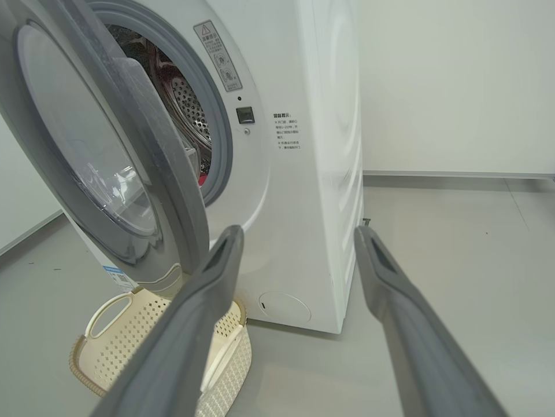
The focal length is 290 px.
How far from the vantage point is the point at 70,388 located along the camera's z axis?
0.60 meters

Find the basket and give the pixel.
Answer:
(122, 338)

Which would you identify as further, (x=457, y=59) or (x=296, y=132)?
(x=457, y=59)

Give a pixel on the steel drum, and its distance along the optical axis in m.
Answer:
[187, 110], 0.470 m

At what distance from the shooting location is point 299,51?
0.32 meters

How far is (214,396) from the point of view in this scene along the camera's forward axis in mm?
434

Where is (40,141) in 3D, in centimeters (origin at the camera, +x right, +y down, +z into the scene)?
(-41.2, -11.6, 51.4)

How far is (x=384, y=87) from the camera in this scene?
0.85 m

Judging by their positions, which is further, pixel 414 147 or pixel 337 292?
pixel 414 147

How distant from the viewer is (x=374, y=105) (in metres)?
0.89

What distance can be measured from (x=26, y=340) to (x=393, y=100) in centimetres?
122.2

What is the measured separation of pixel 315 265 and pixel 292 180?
0.16 m

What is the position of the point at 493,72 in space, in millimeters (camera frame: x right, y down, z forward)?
(565, -357, 742)

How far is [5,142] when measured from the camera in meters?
1.05

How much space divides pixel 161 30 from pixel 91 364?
554 mm

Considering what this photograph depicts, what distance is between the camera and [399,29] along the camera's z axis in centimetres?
76.2

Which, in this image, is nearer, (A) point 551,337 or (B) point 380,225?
(A) point 551,337

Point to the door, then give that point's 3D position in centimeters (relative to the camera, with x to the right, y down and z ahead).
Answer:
(92, 145), at (-33.4, -11.4, 53.7)

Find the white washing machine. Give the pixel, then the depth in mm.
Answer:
[317, 174], 388 mm

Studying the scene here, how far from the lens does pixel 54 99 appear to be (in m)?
0.50

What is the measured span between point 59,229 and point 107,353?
0.97m
